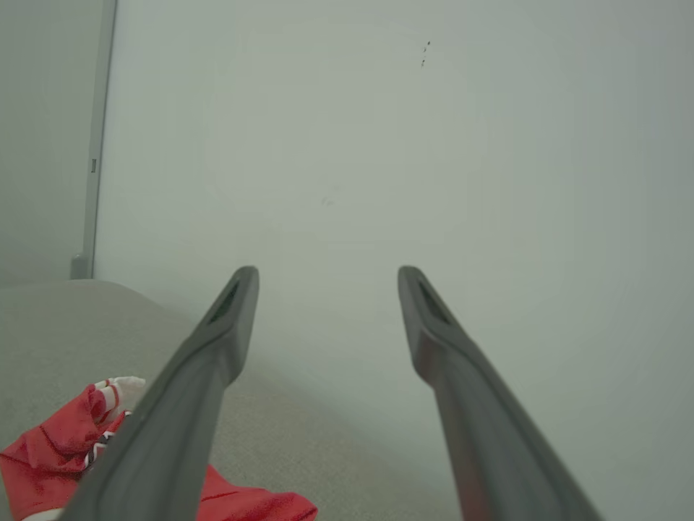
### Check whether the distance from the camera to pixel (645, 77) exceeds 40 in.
nope

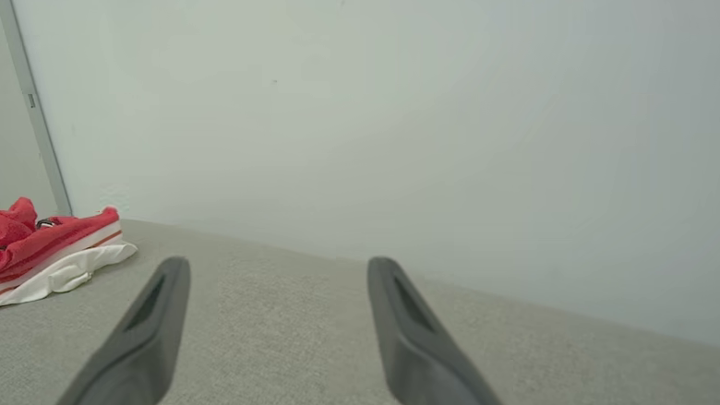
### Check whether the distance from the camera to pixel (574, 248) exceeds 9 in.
yep

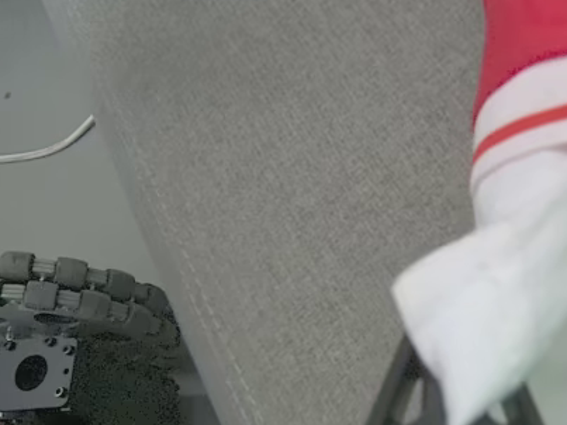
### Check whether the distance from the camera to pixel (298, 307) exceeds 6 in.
yep

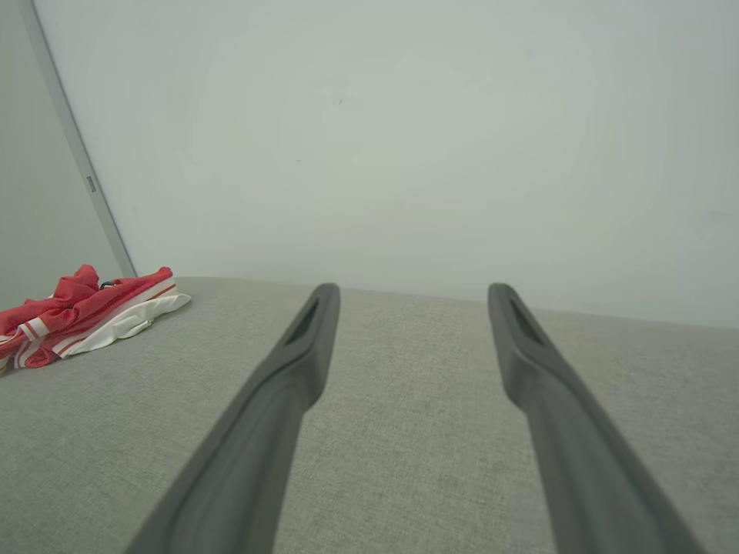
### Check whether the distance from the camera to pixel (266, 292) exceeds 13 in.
yep

